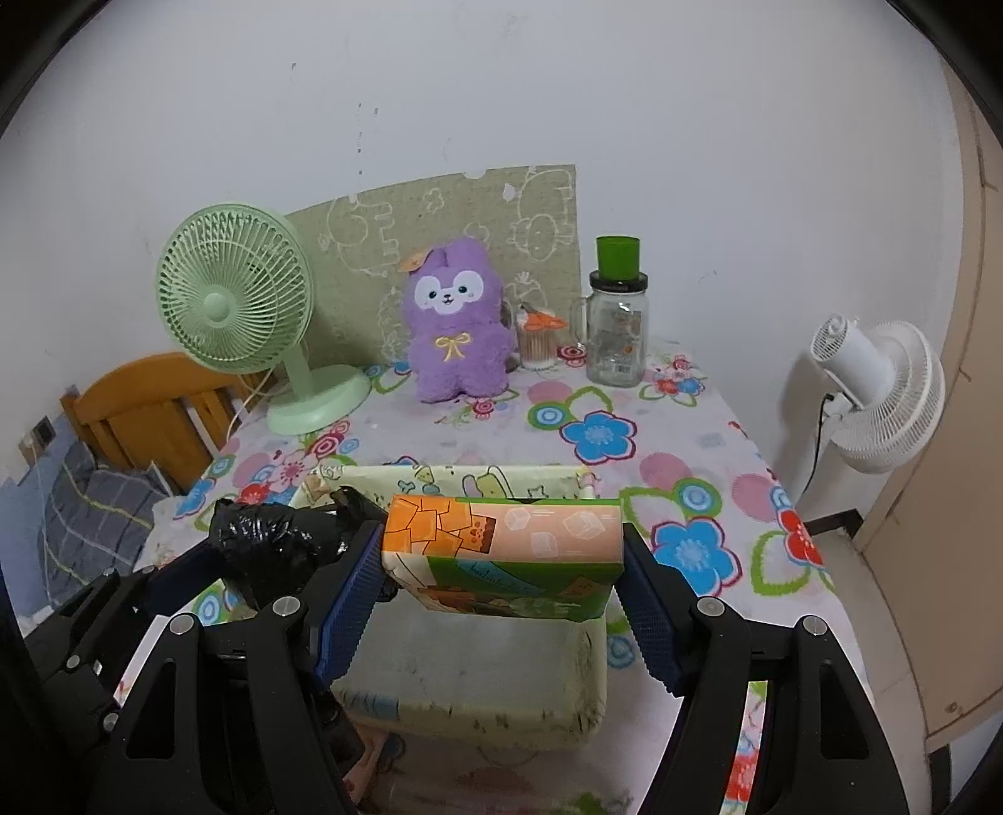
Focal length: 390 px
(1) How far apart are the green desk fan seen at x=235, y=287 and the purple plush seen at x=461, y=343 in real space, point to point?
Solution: 10.9 in
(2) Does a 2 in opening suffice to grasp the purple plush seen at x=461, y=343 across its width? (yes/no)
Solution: No
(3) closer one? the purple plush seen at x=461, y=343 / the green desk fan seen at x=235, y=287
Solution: The green desk fan
